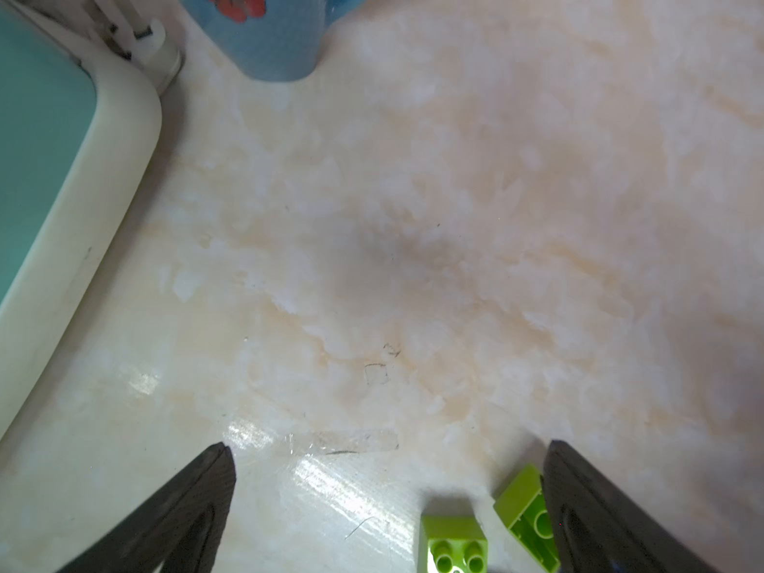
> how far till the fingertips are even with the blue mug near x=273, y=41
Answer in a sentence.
Along where the gripper points, the separation between its tips and the blue mug near x=273, y=41 is 0.119 m.
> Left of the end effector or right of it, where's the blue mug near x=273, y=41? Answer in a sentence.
Relative to the gripper, the blue mug near x=273, y=41 is on the left.
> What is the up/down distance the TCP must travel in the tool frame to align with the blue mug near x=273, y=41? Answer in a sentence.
Relative to where the jaws point in the wrist view, the blue mug near x=273, y=41 is 0.112 m up.
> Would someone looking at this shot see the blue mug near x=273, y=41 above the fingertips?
Yes.
